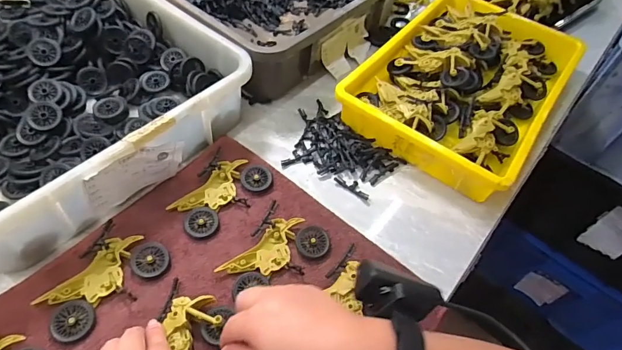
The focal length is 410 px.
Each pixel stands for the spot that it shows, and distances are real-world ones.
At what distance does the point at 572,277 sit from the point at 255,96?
0.766m

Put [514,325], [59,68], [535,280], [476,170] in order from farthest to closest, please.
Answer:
[514,325], [535,280], [59,68], [476,170]

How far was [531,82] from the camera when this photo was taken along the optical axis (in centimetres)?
59.1

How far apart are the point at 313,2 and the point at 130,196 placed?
1.595ft

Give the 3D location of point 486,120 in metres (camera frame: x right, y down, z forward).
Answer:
(0.226, -0.070, 0.525)

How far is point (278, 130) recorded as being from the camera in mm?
567

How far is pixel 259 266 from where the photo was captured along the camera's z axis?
0.429 meters

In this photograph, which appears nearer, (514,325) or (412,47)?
(412,47)

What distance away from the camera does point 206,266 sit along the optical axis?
0.430 meters

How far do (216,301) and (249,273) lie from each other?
0.135 ft

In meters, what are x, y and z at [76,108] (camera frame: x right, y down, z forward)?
(-0.304, -0.086, 0.532)

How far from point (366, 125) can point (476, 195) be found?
0.540 ft

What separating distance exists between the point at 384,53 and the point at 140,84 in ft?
1.139

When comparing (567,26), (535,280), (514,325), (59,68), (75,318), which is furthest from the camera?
(514,325)

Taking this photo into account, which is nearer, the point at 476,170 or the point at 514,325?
the point at 476,170

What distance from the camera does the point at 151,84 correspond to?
564mm

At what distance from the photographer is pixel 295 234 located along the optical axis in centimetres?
45.3

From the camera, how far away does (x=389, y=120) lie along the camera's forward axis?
1.682 feet

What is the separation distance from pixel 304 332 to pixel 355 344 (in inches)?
1.46

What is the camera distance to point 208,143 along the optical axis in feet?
1.729

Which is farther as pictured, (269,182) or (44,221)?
(269,182)

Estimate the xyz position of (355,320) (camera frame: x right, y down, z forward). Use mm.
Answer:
(33, 110, 309)

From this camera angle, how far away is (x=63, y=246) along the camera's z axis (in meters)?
0.436
